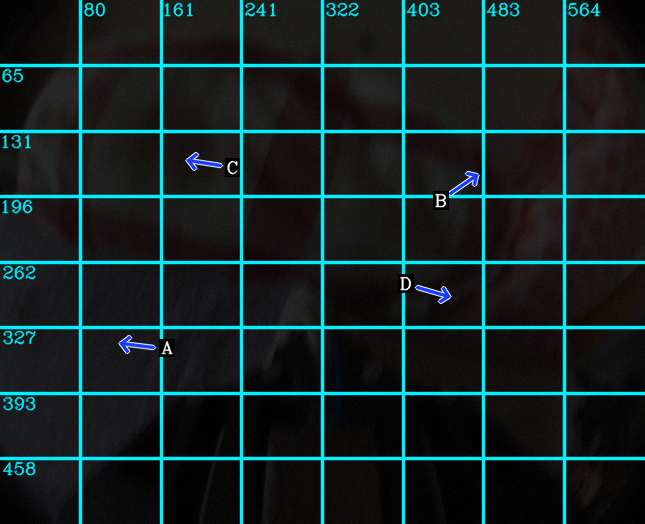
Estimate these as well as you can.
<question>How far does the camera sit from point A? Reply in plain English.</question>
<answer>It's about 0.114 m away.</answer>
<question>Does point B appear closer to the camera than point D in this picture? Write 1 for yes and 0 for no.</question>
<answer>1</answer>
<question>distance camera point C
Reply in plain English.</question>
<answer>I'd estimate 0.100 m.</answer>
